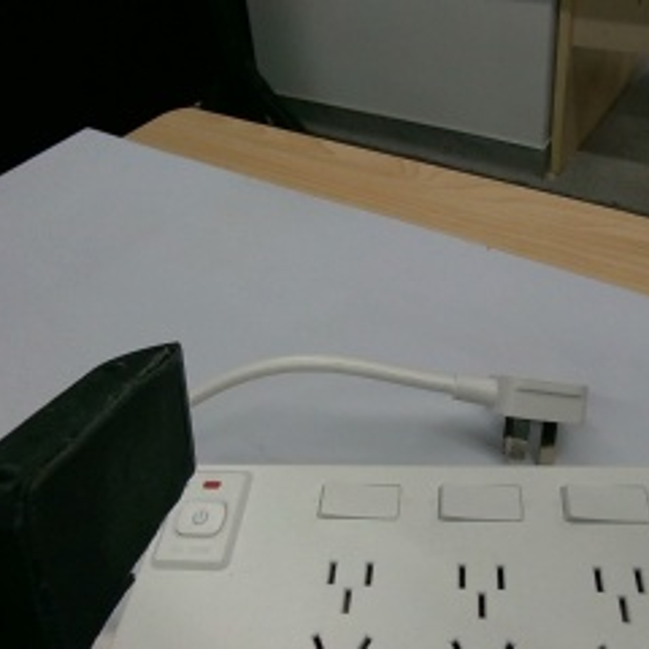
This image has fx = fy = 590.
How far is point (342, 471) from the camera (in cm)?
22.6
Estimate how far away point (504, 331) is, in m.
0.303
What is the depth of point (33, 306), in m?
0.357
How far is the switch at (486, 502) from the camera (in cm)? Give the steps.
Actual size ≈ 2.8 cm
Edge pixels: (442, 502), (520, 502)
Size in the image = 520 - 442 = 78 px
Distance = focal length · actual size / size in the image = 590 · 2.8 / 78 = 21.2 cm
